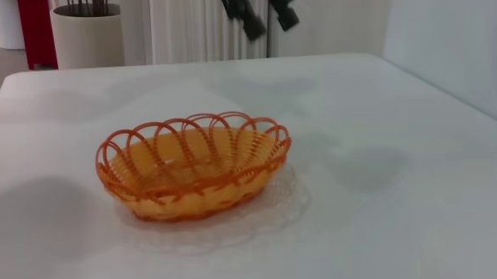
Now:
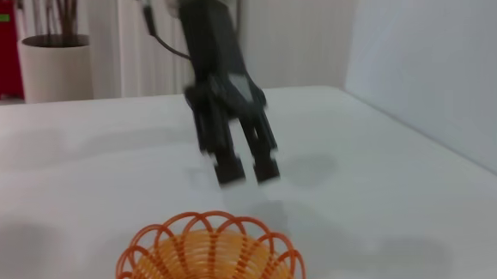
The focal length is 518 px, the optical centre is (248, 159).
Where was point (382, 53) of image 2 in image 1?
[421, 17]
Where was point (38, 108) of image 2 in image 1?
[72, 73]
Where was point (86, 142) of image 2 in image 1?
[121, 105]
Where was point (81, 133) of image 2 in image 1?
[116, 97]
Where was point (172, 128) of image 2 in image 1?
[205, 92]
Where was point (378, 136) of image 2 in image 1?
[415, 101]
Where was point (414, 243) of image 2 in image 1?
[453, 206]
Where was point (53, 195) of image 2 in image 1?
[92, 155]
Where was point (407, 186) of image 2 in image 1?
[445, 151]
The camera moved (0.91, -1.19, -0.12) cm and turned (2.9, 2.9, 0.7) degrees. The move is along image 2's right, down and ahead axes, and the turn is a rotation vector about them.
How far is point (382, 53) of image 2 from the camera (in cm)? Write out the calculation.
In image 1: (421, 17)
Lens distortion: small
With the camera's turn undone = (421, 17) rotated by (-2.9, -2.9, -0.7) degrees = (389, 45)
Disparity in y = 45 - 53 = -8 px, too small to triangulate
Estimated depth ≈ 83.2 cm
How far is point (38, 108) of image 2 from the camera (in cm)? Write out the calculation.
In image 1: (72, 73)
Lens distortion: small
With the camera's turn undone = (72, 73) rotated by (-2.9, -2.9, -0.7) degrees = (43, 101)
Disparity in y = 101 - 108 = -7 px, too small to triangulate
Estimated depth ≈ 81.9 cm
